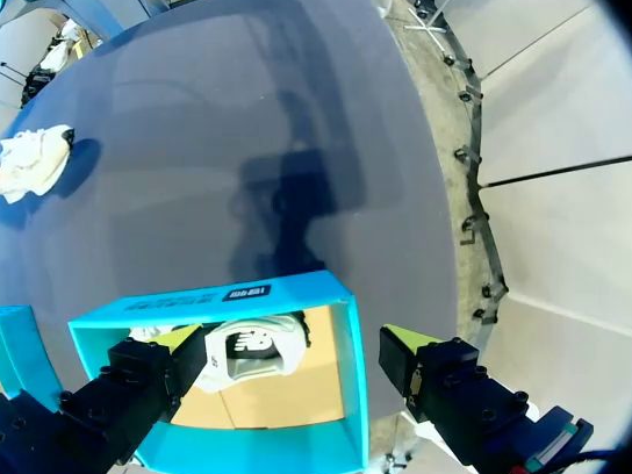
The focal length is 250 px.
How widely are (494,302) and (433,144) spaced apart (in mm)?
1495

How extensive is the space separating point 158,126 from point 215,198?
17.7cm

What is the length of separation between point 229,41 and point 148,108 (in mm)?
199

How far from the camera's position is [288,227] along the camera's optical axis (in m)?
0.356

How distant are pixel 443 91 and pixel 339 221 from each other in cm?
149.2

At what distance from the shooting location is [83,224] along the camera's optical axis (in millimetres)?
309

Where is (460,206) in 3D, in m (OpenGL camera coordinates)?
(0.848, 0.176, -1.249)

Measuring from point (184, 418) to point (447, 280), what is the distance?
22.43 inches

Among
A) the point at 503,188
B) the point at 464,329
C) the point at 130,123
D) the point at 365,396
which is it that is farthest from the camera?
the point at 464,329

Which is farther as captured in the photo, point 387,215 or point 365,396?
point 387,215

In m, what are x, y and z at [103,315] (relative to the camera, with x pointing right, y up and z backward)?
(-0.275, -0.105, -0.220)

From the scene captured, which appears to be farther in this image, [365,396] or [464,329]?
[464,329]

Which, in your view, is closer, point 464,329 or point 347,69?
point 347,69

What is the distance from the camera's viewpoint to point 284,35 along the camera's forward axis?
34.5cm

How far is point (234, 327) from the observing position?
267 millimetres

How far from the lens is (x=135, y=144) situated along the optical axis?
32.0 cm

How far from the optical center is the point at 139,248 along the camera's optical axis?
1.075ft

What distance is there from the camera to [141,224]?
0.327 m

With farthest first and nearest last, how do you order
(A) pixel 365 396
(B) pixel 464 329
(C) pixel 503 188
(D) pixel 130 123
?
(B) pixel 464 329, (C) pixel 503 188, (D) pixel 130 123, (A) pixel 365 396

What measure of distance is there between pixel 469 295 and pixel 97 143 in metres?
1.773

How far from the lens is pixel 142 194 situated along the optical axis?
0.326 m

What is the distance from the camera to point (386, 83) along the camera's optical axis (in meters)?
0.370

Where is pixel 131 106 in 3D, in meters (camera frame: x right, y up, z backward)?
(-0.339, 0.249, -0.315)
